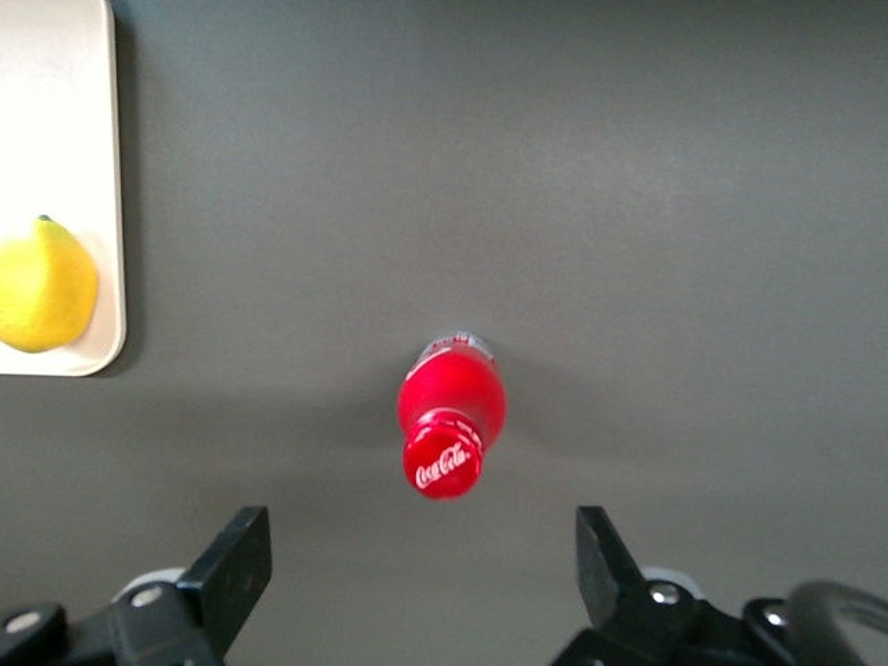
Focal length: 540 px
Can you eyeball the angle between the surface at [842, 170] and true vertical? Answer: approximately 90°
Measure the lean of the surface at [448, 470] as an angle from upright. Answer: approximately 88°
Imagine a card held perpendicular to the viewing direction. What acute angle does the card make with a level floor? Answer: approximately 6°
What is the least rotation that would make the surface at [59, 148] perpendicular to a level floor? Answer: approximately 89°
